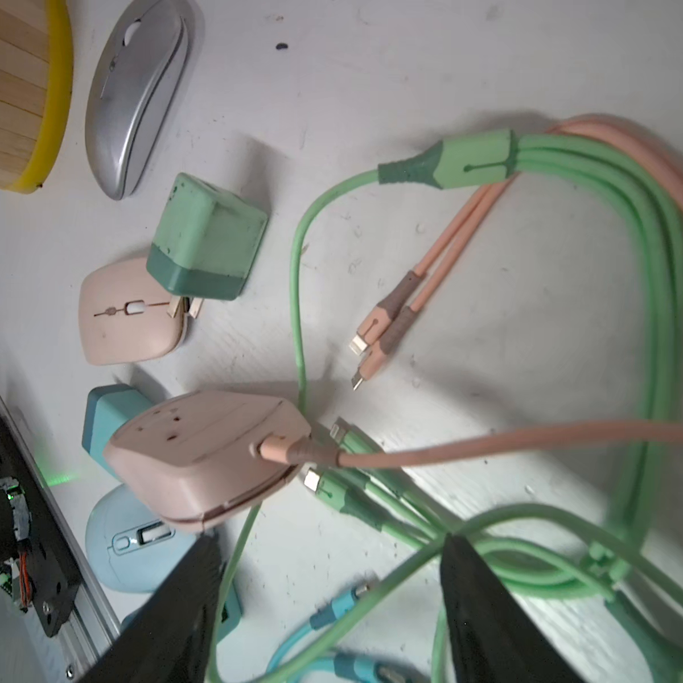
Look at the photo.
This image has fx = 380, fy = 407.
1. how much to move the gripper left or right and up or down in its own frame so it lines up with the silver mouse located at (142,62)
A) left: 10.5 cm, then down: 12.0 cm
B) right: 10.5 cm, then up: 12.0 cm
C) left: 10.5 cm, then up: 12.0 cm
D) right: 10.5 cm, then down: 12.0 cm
C)
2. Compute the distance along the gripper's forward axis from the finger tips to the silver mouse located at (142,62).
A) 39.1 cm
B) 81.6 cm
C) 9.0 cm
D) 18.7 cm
D)
